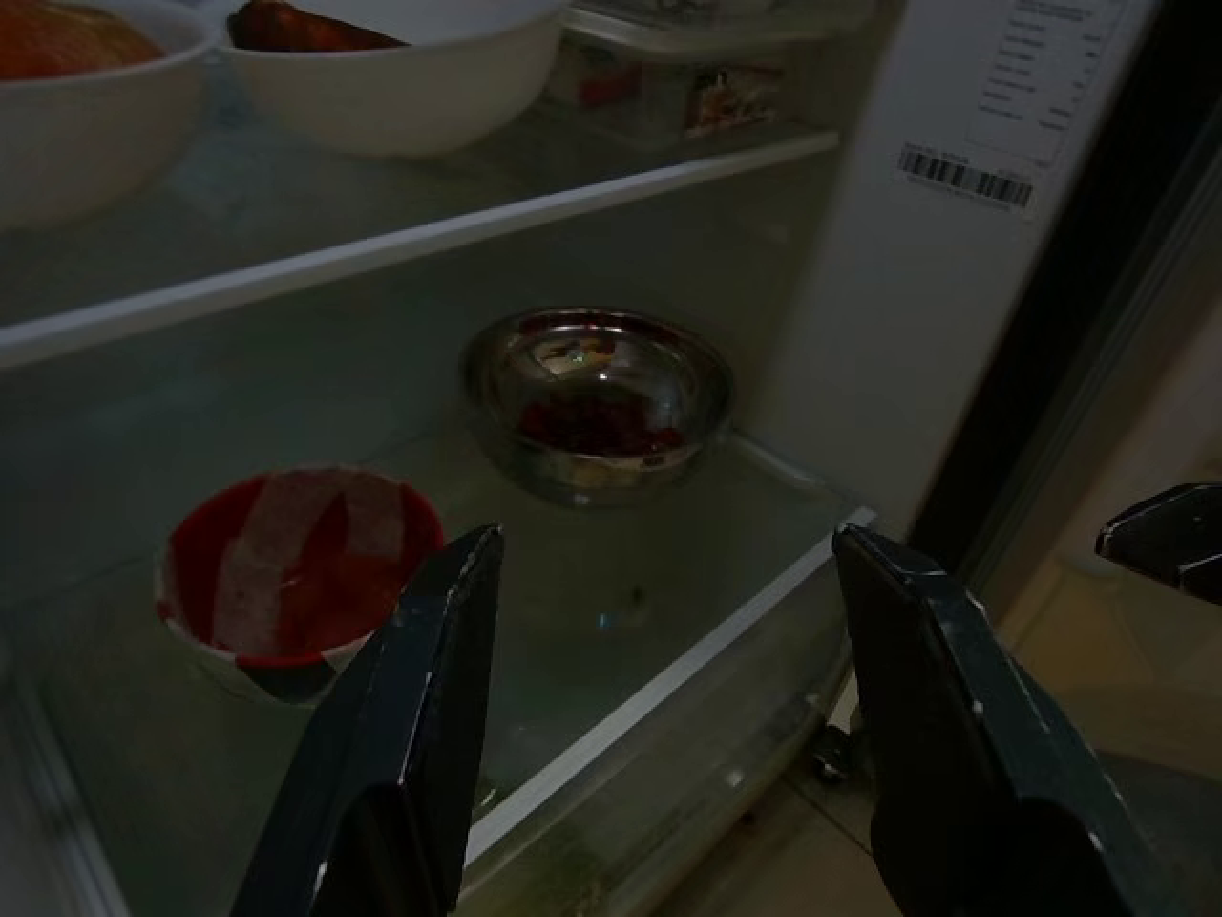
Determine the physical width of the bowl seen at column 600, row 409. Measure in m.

0.176 m or so.

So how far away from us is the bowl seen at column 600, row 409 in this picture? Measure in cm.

I'd estimate 53.4 cm.

